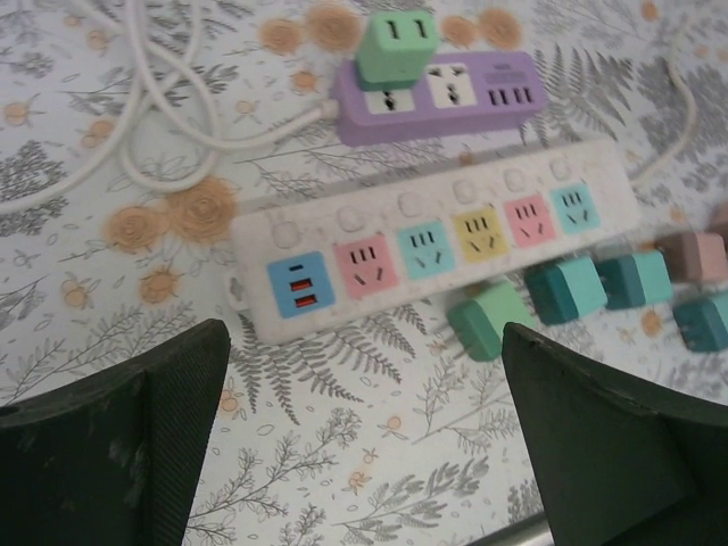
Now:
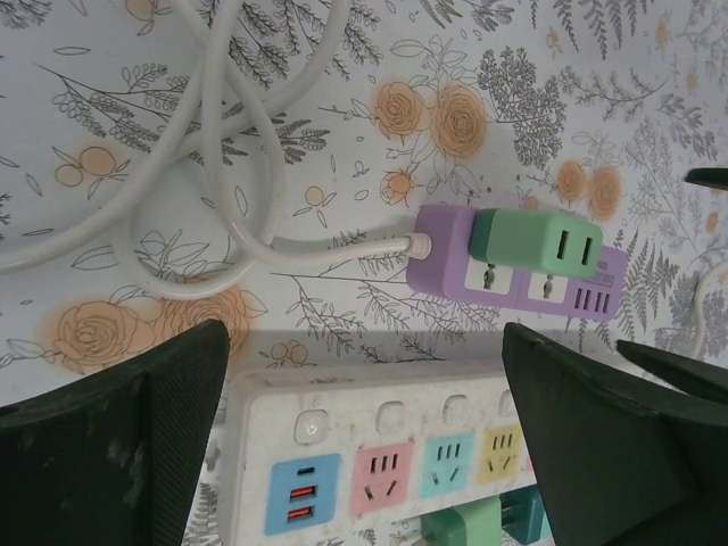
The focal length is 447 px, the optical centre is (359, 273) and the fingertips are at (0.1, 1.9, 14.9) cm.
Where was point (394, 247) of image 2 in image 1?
[312, 115]
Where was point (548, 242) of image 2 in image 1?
[379, 31]
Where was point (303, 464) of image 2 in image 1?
[291, 263]
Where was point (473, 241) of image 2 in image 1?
[360, 80]
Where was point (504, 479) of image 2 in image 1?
[497, 257]
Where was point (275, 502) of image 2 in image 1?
[281, 293]
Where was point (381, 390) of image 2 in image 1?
[333, 199]
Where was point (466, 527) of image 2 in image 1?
[482, 306]
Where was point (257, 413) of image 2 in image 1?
[238, 229]
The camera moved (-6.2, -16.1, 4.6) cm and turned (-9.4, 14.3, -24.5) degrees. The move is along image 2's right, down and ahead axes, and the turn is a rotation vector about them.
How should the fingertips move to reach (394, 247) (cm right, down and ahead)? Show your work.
Match in image 1: (312, 115)
Lens distortion: small
Corrected for the turn = (312, 115) rotated by (9.4, -14.3, 24.5) degrees = (286, -12)
Shift in y = -12 − 247 = -259 px
Pixels from centre = -12 − 273 = -285 px
Depth = (focal length × move down − pixels from centre × move ahead) / shift = (447 × (-16.1) − (-285) × 4.6) / (-259) = (-7196.7 − (-1311)) / (-259) = -5885.7 / (-259) = 22.7 cm
Right of the camera = (x − centre x) × depth / focal length = (394 − 359) × 22.7 / 447 = 1.8 cm
Down from the camera = (y − centre y) × depth / focal length = (247 − 273) × 22.7 / 447 = -1.3 cm
From the fingertips = (right, down, depth) − fingertips = (1.8, -1.3, 22.7) − (0.1, 1.9, 14.9) = (1.7, -3.2, 7.8) cm
If I closed now, would that point be between the fingertips? no
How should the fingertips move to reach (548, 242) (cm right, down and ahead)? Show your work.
Match in image 1: (379, 31)
Lens distortion: small
Corrected for the turn = (379, 31) rotated by (9.4, -14.3, 24.5) degrees = (392, -59)
Shift in y = -59 − 242 = -301 px
Pixels from centre = -59 − 273 = -332 px
Depth = (focal length × move down − pixels from centre × move ahead) / shift = (447 × (-16.1) − (-332) × 4.6) / (-301) = (-7196.7 − (-1527.2)) / (-301) = -5669.5 / (-301) = 18.8 cm
Right of the camera = (x − centre x) × depth / focal length = (548 − 359) × 18.8 / 447 = 7.9 cm
Down from the camera = (y − centre y) × depth / focal length = (242 − 273) × 18.8 / 447 = -1.3 cm
From the fingertips = (right, down, depth) − fingertips = (7.9, -1.3, 18.8) − (0.1, 1.9, 14.9) = (7.8, -3.2, 3.9) cm
If I closed now, would that point be between the fingertips? no
